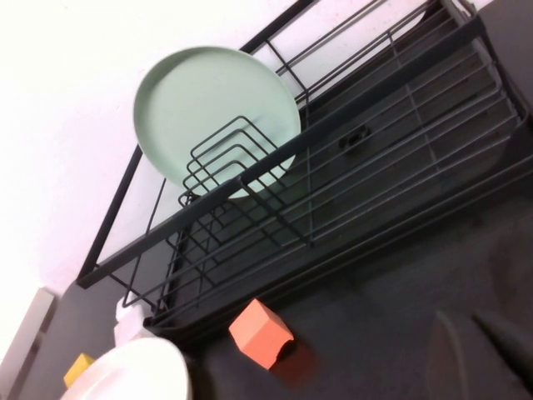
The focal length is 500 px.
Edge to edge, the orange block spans 49 mm.
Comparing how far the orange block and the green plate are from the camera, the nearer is the orange block.
